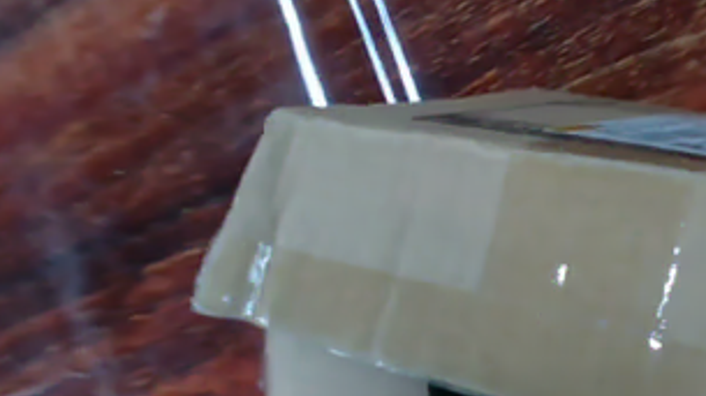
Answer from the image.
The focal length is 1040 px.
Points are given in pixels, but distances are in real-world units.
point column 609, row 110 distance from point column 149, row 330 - 33.5 centimetres.
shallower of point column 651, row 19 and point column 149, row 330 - Point column 651, row 19.
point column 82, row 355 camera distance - 63.5 centimetres.
